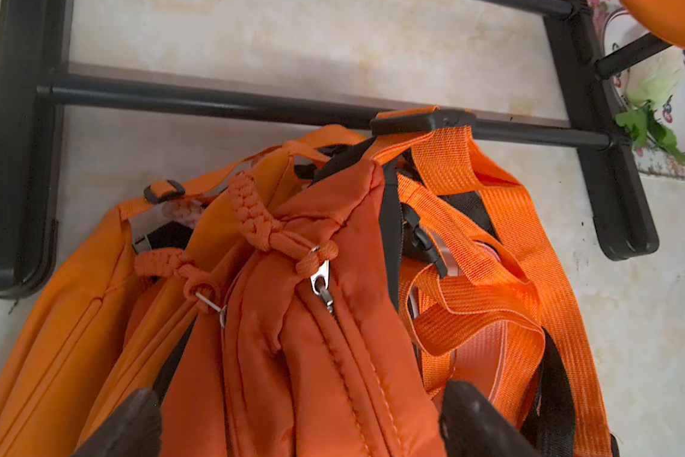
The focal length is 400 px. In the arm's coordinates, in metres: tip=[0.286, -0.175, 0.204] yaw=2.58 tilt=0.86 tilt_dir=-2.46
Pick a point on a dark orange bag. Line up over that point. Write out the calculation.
Dark orange bag: pixel (314, 370)
Going straight down, the gripper lands at: (241, 385)
Offset right in the image ≈ 0.024 m
Offset up in the image ≈ 0.005 m
Image right, in the arm's axes = (cos(yaw), sin(yaw)) = (cos(2.58), sin(2.58)) = (-0.846, 0.533)
Image up, in the arm's axes = (-sin(yaw), cos(yaw)) = (-0.533, -0.846)
Move = offset right × image right + offset up × image up = 0.024 × (-0.846, 0.533) + 0.005 × (-0.533, -0.846) = (-0.023, 0.009) m
Goal = tip + move = (0.286, -0.175) + (-0.023, 0.009) = (0.263, -0.166) m
Distance to move = √((-0.023)² + 0.009²) = 0.025 m
Lined up before the move (within 0.02 m)? 0.025 ≥ 0.02, so no
